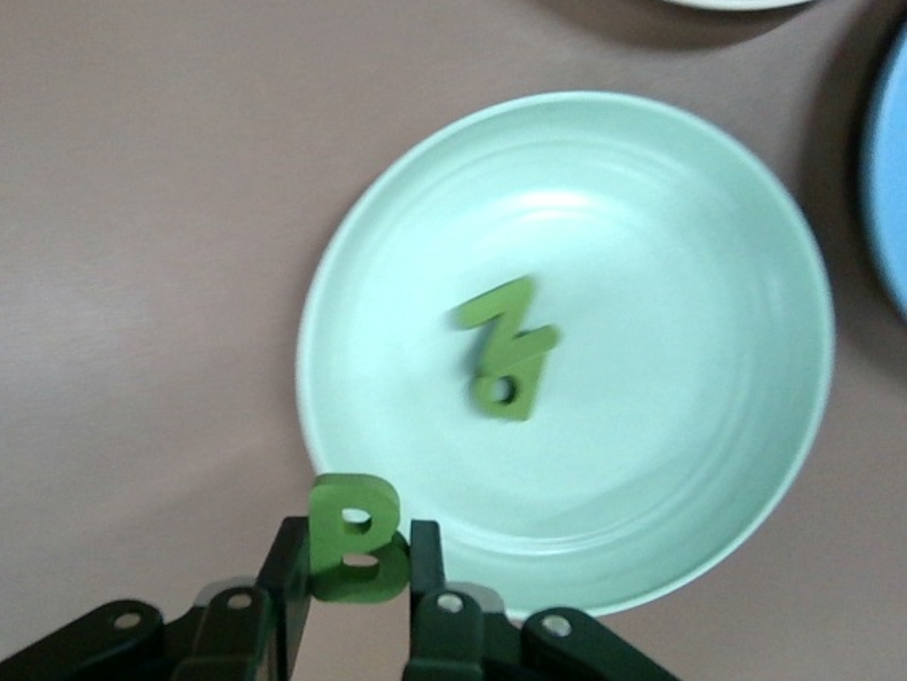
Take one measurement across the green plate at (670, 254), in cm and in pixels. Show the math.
Physical size ≈ 19.5 cm
Edge pixels: (376, 182), (772, 507)
Size in pixels = √((772 - 376)² + (507 - 182)²) = 512 px
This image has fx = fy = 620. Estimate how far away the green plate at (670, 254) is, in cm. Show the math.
Distance from the camera = focal length · physical size / size in pixels = 620 · 19.5 / 512 = 23.6 cm
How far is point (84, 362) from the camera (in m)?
0.24
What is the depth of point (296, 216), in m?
0.24
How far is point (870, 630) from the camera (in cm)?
28.4
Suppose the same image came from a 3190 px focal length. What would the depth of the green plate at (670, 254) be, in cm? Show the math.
Distance from the camera = focal length · physical size / size in pixels = 3190 · 19.5 / 512 = 121.5 cm
